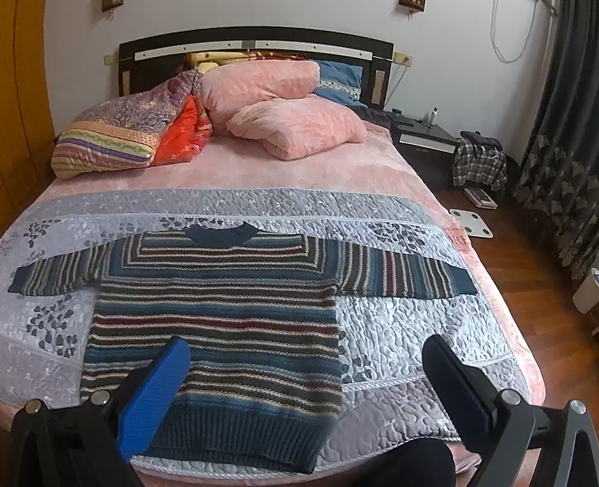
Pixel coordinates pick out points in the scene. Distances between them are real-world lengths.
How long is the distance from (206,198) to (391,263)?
594mm

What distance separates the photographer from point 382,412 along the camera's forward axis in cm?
41.1

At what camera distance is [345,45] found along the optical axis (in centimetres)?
149.8

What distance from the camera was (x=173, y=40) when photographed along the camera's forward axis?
148.1 centimetres

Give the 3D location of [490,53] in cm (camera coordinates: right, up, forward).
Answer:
(141.8, 148.0, 138.3)

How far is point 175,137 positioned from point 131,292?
73.7 cm

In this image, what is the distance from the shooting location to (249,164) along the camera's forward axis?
105.1cm

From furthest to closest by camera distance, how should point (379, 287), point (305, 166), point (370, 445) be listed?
point (305, 166)
point (379, 287)
point (370, 445)

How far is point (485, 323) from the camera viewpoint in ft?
1.890

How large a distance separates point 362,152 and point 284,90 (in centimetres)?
47.1

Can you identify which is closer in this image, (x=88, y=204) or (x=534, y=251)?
(x=88, y=204)

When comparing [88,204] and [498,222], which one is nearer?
[88,204]

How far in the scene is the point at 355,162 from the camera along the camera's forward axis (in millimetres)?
1154

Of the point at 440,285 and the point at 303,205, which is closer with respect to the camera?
the point at 440,285

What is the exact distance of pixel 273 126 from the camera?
3.293 feet

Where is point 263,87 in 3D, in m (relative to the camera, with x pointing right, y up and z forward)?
(-0.166, 0.704, 1.124)

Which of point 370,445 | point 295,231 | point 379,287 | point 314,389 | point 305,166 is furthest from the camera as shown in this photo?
point 305,166

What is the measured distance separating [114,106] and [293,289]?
112.3 cm

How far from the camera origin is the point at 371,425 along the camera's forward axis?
391 millimetres

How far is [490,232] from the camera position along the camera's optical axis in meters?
1.656

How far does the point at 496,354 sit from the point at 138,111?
1424 mm

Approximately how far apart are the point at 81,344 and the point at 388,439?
2.066ft

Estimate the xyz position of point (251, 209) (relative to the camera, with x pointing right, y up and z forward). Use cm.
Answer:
(-14.2, 10.3, 82.8)
